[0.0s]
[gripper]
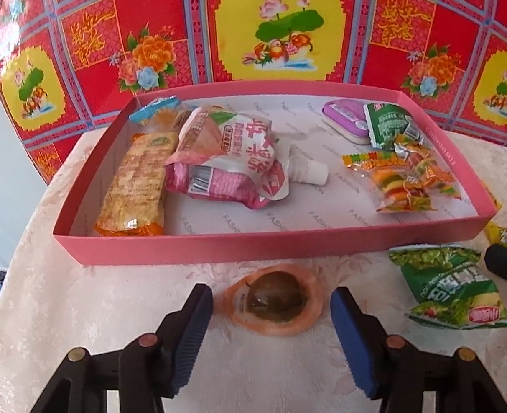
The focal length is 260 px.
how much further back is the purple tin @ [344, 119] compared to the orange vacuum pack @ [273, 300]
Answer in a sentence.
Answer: The purple tin @ [344, 119] is more remote from the camera than the orange vacuum pack @ [273, 300] by 9.2 cm.
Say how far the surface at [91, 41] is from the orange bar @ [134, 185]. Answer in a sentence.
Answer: The distance from the surface at [91, 41] to the orange bar @ [134, 185] is 17.5 cm.
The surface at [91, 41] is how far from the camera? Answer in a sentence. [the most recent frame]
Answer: In camera coordinates, the surface at [91, 41] has a depth of 17.4 cm.
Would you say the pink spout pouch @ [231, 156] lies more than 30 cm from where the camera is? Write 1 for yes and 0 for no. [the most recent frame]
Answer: 0
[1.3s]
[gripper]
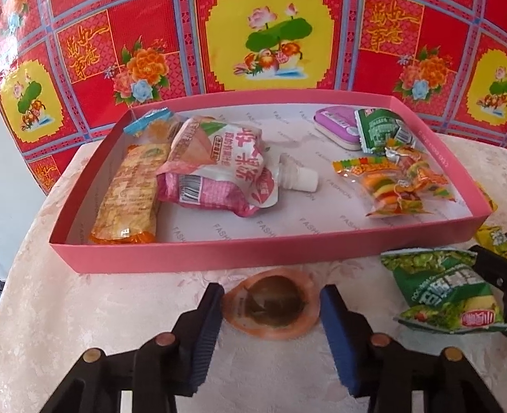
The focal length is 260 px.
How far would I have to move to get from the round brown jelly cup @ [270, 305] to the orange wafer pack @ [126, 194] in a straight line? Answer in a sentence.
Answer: The 3D distance between the round brown jelly cup @ [270, 305] and the orange wafer pack @ [126, 194] comes to 11.2 cm.
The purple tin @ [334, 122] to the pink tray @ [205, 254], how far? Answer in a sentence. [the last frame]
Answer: The distance separating the purple tin @ [334, 122] and the pink tray @ [205, 254] is roughly 16.0 cm.
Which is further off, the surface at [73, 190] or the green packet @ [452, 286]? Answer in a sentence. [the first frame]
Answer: Out of the surface at [73, 190] and the green packet @ [452, 286], the one further from the camera is the surface at [73, 190].
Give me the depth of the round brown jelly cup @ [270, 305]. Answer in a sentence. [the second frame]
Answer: The depth of the round brown jelly cup @ [270, 305] is 11.3 cm.
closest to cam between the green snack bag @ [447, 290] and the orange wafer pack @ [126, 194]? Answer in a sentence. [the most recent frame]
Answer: Between the green snack bag @ [447, 290] and the orange wafer pack @ [126, 194], the lens is nearest to the green snack bag.
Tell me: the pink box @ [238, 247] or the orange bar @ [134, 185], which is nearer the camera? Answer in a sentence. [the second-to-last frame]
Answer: Out of the pink box @ [238, 247] and the orange bar @ [134, 185], closest to the camera is the pink box.
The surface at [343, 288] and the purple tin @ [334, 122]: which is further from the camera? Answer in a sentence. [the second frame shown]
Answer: Between the surface at [343, 288] and the purple tin @ [334, 122], the object deeper in the scene is the purple tin @ [334, 122].
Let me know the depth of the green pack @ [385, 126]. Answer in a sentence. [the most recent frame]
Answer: The z-distance from the camera to the green pack @ [385, 126] is 17.3 cm.
